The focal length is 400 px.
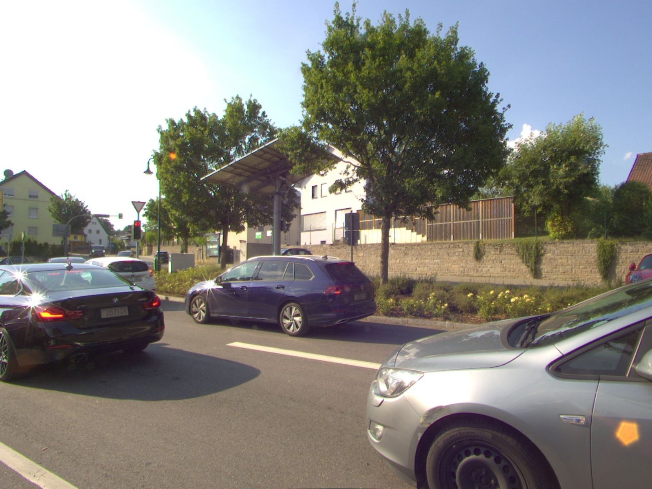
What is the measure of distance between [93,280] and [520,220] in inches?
1028

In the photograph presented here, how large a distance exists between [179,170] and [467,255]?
1652cm

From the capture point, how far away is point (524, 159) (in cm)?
1995

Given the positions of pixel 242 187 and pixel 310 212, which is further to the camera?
pixel 310 212

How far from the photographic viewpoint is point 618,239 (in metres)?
19.4

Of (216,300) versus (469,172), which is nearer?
(216,300)

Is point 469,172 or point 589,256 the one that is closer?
point 469,172

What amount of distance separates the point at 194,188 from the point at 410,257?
51.4 feet

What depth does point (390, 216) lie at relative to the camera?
38.5 feet

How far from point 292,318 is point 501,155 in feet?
20.9

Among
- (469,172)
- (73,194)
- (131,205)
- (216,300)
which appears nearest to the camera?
(216,300)

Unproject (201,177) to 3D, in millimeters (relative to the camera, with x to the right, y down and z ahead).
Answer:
(-5459, -2833, 17703)

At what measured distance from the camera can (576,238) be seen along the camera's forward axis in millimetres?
20996

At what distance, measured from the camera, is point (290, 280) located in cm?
763

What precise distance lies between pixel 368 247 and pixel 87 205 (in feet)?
147

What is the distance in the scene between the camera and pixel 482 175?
1059 cm

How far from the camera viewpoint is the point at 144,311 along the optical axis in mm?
5505

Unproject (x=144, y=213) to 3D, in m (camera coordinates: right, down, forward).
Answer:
(-13.01, -2.14, 29.12)

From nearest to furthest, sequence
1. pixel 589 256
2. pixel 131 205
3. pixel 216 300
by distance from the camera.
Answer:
pixel 216 300
pixel 589 256
pixel 131 205

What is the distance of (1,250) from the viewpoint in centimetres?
4659

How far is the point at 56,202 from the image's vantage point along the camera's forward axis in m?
54.4

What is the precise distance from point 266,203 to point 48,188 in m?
59.0

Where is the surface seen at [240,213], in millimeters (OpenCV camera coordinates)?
(-3781, -1307, 17874)
